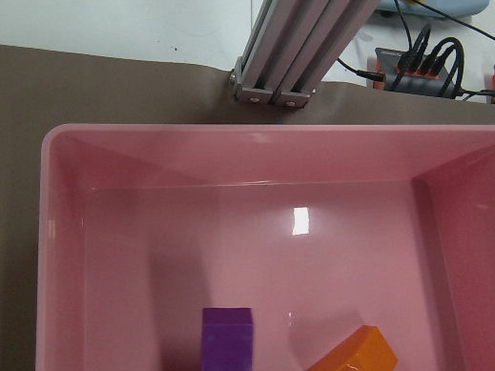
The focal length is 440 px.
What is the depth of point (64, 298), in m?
0.259
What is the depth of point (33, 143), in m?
0.341
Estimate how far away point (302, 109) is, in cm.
40.3
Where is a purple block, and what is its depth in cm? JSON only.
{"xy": [227, 346], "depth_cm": 25.2}
